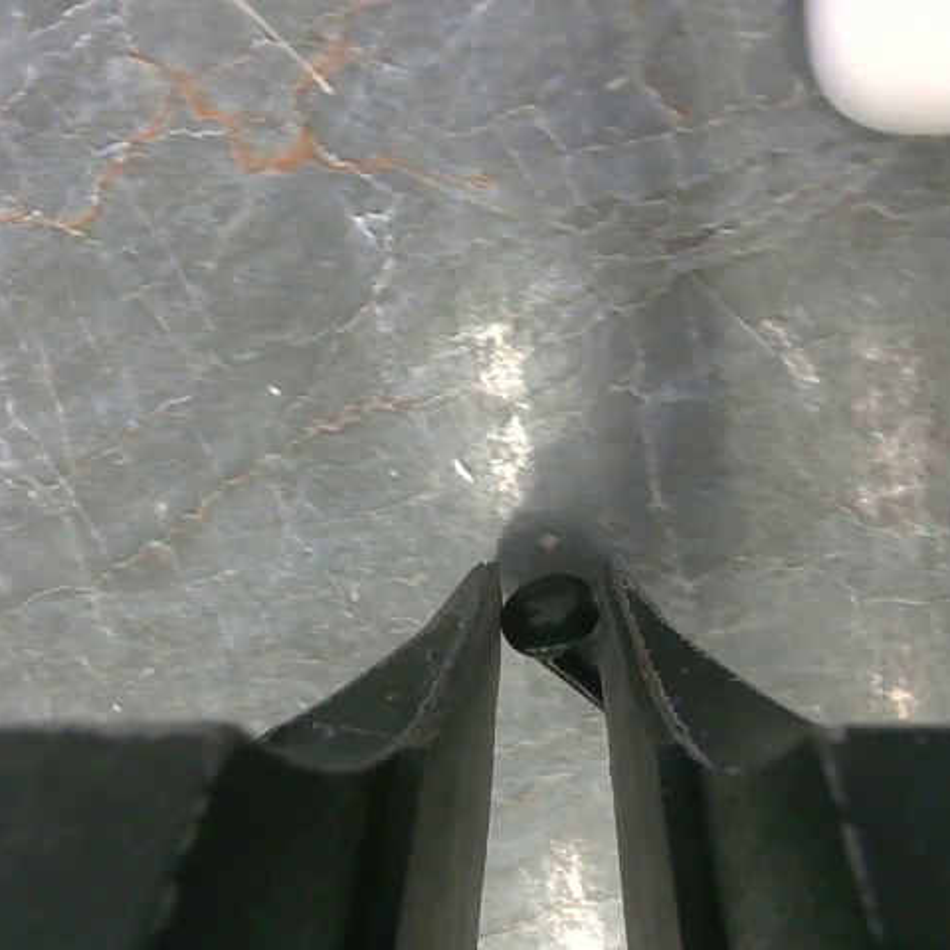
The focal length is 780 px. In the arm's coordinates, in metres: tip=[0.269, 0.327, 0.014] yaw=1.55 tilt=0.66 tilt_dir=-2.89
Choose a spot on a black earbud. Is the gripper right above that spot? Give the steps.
Black earbud: at (551, 618)
Going straight down, the gripper lands at: (552, 584)
Error right in the picture ~ 0.000 m
Error up in the picture ~ -0.006 m
Picture right, in the arm's axes = (cos(yaw), sin(yaw)) = (cos(1.55), sin(1.55)) = (0.021, 1.000)
Picture up, in the arm's axes = (-sin(yaw), cos(yaw)) = (-1.000, 0.021)
Move = error right * picture right + error up * picture up = 0.000 * (0.021, 1.000) + (-0.006) * (-1.000, 0.021) = (0.006, 0.000) m
Goal = tip + move = (0.269, 0.327) + (0.006, 0.000) = (0.275, 0.327) m
Distance to move = sqrt(0.006**2 + 0.000**2) = 0.006 m
Lined up (within 0.02 m)? 0.006 < 0.02, so yes
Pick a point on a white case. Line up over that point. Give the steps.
White case: at (923, 60)
Going straight down, the gripper lands at: (552, 584)
Error right in the picture ~ 0.055 m
Error up in the picture ~ 0.085 m
Picture right, in the arm's axes = (cos(yaw), sin(yaw)) = (cos(1.55), sin(1.55)) = (0.021, 1.000)
Picture up, in the arm's axes = (-sin(yaw), cos(yaw)) = (-1.000, 0.021)
Move = error right * picture right + error up * picture up = 0.055 * (0.021, 1.000) + 0.085 * (-1.000, 0.021) = (-0.084, 0.057) m
Goal = tip + move = (0.269, 0.327) + (-0.084, 0.057) = (0.185, 0.384) m
Distance to move = sqrt((-0.084)**2 + 0.057**2) = 0.102 m
Lined up to begin with (within 0.02 m)? 0.102 >= 0.02, so no
